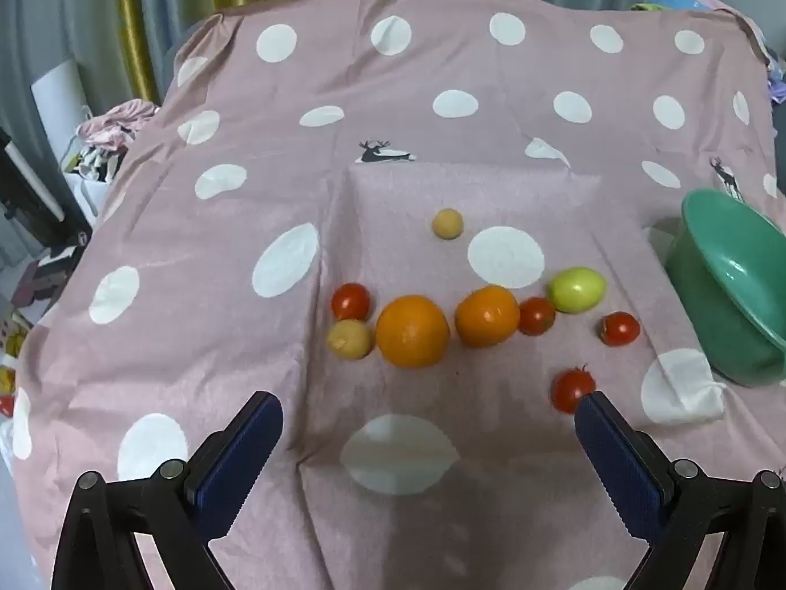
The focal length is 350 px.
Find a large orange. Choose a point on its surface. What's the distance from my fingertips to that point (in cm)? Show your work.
Where the fingertips would meet: at (429, 382), depth ≈ 13.1 cm
Large orange: at (412, 328), depth ≈ 20.2 cm
Forward = object depth − fingertip depth = 20.2 − 13.1 = 7.1 cm
Right of the fingertips ≈ -1.0 cm
Down from the fingertips ≈ -1.3 cm
Straight-line distance = √(forward² + right² + down²) = √(7.1² + (-1.0)² + (-1.3)²) = 7.3 cm
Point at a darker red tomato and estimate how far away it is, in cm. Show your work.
Location: (352, 299)
Edges: (331, 301), (370, 301)
Size in pixels = 370 − 331 = 39 px
Real size ≈ 2.7 cm
Distance from the camera = focal length × real size / size in pixels = 350 × 2.7 / 39 = 24.2 cm
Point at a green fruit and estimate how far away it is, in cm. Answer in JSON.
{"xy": [577, 289], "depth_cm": 23.8}
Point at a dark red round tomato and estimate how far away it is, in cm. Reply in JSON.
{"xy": [619, 328], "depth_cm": 22.8}
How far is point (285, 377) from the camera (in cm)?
18.8
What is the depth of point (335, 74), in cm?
47.3
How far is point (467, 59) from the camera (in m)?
0.486
